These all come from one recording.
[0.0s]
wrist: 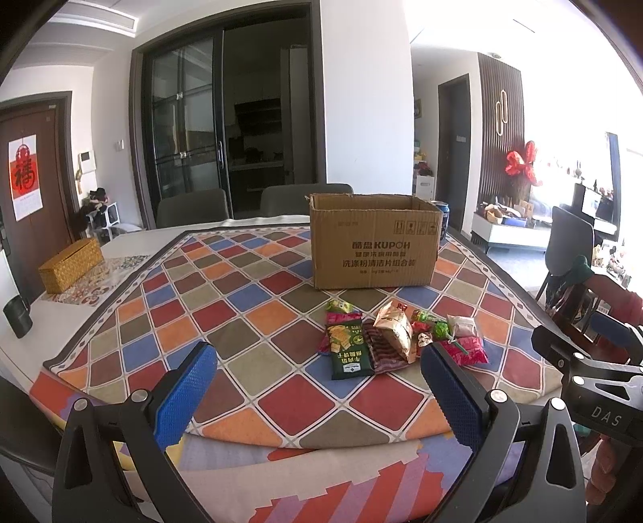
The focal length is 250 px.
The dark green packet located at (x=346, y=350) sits 0.30 metres from the camera.
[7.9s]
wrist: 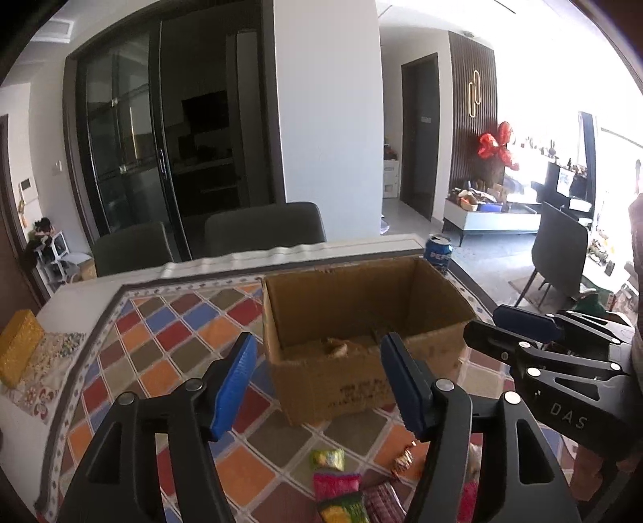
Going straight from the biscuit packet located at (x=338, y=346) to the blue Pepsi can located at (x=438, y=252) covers 0.29 metres.
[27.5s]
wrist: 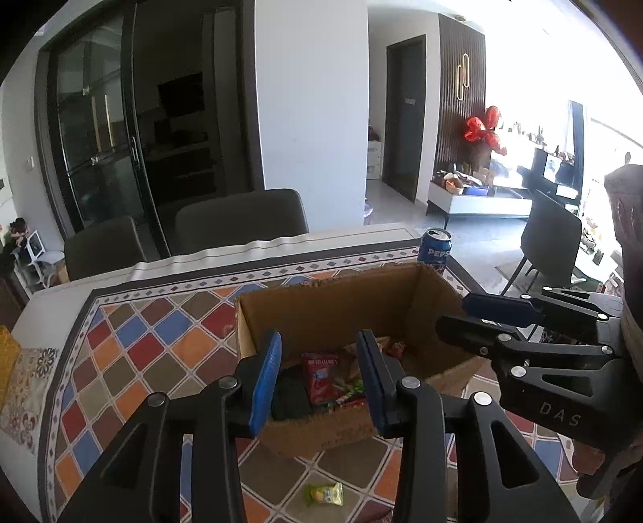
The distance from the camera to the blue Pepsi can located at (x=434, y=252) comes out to 0.43 metres.
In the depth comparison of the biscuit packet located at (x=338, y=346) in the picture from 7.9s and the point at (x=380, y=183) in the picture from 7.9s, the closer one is the biscuit packet located at (x=338, y=346) in the picture from 7.9s.
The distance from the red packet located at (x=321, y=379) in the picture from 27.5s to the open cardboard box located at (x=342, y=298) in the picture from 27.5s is 0.11 metres.
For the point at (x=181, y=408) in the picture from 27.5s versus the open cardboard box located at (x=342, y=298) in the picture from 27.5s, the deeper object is the open cardboard box located at (x=342, y=298) in the picture from 27.5s.
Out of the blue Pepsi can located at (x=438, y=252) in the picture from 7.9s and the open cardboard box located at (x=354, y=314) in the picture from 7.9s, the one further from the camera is the blue Pepsi can.
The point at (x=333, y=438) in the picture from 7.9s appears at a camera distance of 0.27 metres.
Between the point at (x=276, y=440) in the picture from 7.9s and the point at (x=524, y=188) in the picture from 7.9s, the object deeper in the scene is the point at (x=524, y=188) in the picture from 7.9s.
